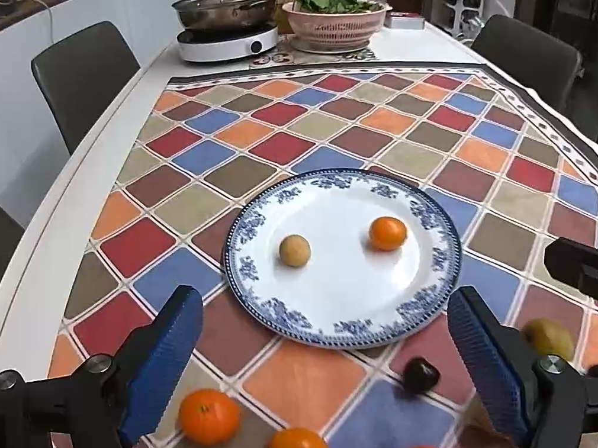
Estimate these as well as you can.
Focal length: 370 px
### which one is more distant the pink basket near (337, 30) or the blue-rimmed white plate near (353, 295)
pink basket

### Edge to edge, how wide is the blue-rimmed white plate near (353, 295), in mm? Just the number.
211

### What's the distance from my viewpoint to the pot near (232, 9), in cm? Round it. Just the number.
68

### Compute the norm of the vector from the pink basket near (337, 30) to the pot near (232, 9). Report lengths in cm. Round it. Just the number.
23

